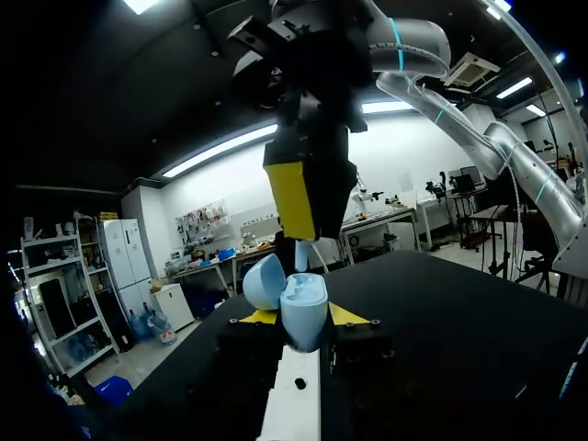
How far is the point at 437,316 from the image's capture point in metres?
0.23

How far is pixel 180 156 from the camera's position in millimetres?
2713

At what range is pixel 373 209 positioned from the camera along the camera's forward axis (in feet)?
9.18

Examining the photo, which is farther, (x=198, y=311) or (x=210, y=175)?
(x=210, y=175)

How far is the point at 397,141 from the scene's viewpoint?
2.94 meters

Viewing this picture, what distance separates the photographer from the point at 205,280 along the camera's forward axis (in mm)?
2961

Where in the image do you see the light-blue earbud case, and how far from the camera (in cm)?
[303,311], 9.2 cm

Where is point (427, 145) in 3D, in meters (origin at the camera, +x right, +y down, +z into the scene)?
(2.273, -1.622, 2.898)

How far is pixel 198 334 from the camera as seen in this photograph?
38.1 centimetres

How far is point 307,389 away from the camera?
6.79 inches

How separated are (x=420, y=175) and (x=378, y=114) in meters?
1.37

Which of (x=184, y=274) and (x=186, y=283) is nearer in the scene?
(x=184, y=274)

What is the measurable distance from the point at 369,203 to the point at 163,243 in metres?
3.80

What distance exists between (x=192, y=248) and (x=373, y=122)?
13.339 feet

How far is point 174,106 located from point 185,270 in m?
2.69

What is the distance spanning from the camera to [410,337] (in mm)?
215

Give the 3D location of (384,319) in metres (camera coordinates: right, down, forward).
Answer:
(0.130, 0.149, 0.286)

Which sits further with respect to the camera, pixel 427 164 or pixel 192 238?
pixel 192 238
